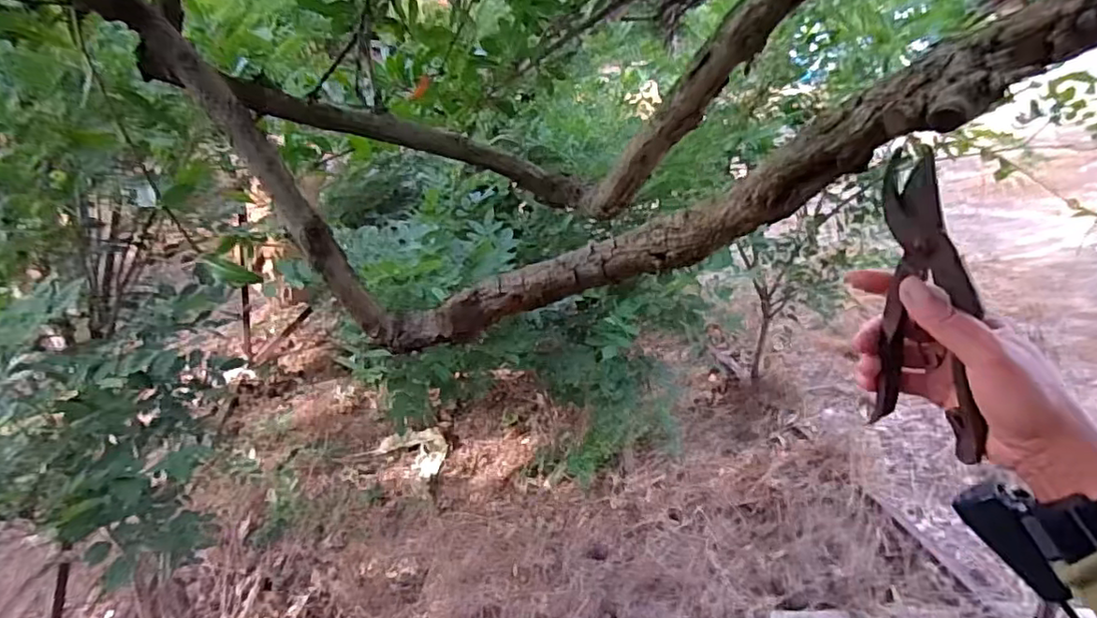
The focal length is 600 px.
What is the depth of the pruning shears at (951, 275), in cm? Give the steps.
Edge pixels: (900, 147), (885, 417)
Actual size across the line of sight ≈ 17.2 cm
Size in pixels = √((900 − 885)² + (417 − 147)²) = 270 px
Depth = focal length × actual size / size in pixels = 600 × 17.2 / 270 = 38.2 cm
